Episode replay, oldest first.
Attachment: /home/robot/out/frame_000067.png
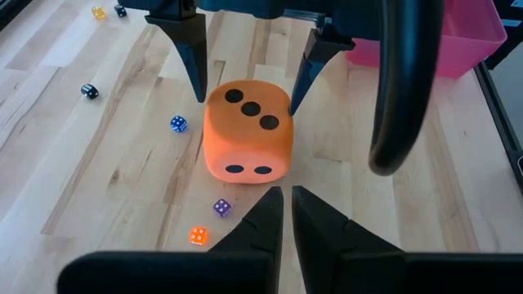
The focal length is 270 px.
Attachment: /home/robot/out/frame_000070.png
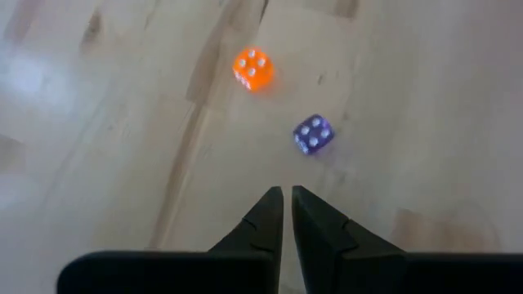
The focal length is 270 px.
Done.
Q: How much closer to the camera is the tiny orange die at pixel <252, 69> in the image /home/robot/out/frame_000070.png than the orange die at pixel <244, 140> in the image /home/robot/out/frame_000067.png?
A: 10.7 cm.
